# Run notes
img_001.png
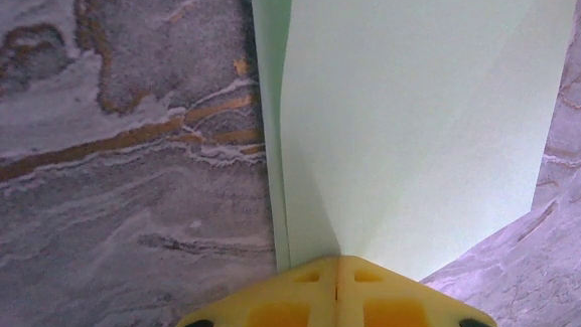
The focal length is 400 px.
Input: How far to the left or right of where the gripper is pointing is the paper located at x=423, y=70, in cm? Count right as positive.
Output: 2.0
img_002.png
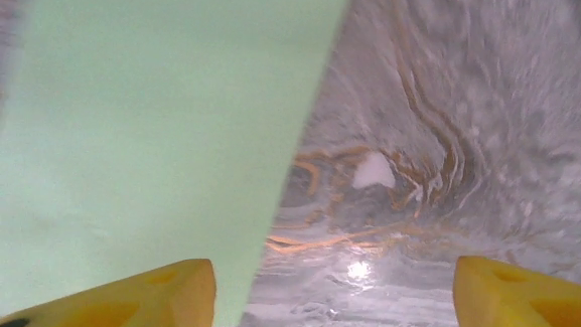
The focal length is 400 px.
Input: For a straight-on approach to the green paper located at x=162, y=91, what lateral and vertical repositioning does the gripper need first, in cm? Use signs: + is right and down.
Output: (-6.2, -2.3)
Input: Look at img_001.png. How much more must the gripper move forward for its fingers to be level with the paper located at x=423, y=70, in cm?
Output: 1.6
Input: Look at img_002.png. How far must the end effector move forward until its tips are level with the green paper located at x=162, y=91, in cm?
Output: 6.5
